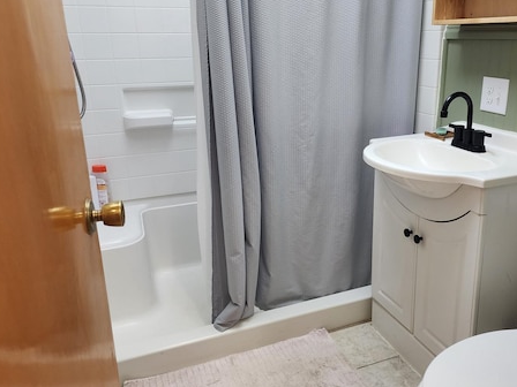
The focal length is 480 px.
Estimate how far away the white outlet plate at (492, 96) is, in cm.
177.3
